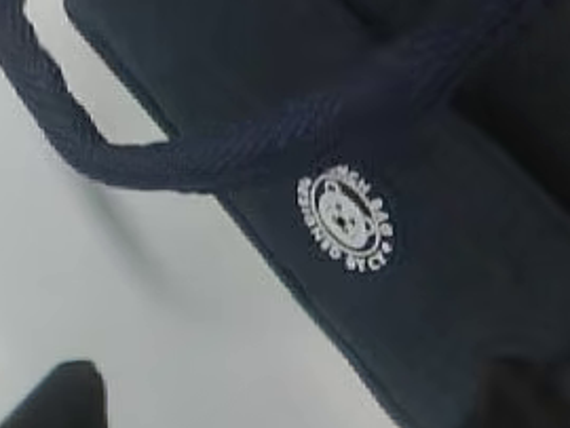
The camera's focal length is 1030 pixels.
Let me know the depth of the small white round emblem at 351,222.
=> 26.4 centimetres
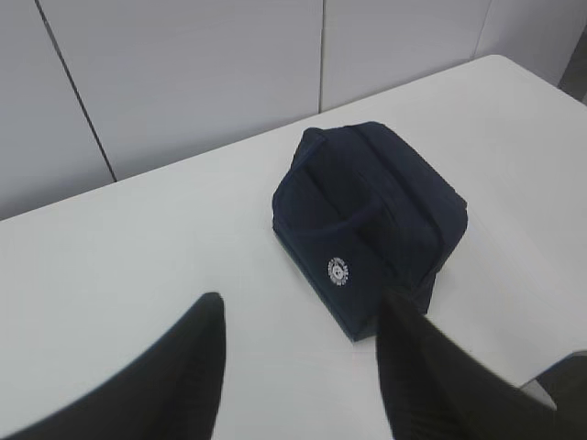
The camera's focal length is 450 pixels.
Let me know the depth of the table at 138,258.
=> 56.7 centimetres
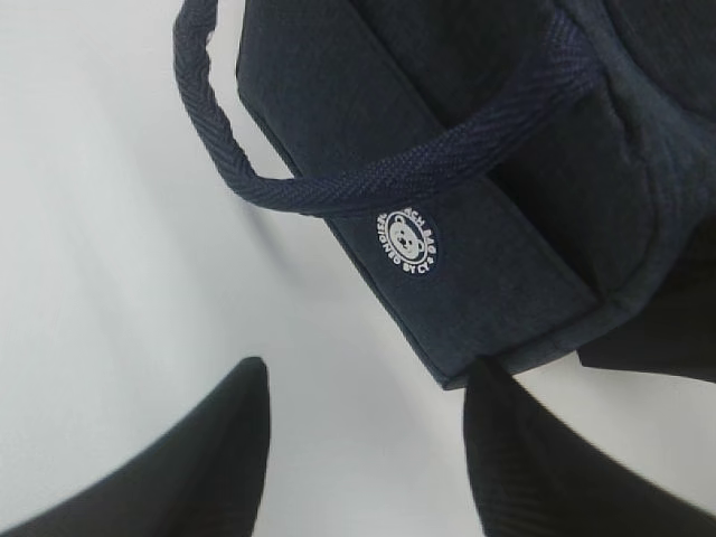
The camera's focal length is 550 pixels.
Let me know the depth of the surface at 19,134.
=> 28.2 centimetres
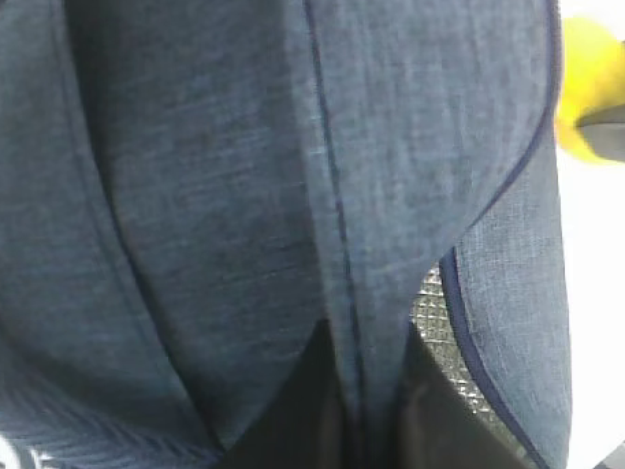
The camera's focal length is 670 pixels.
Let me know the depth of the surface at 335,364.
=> 10.0 centimetres
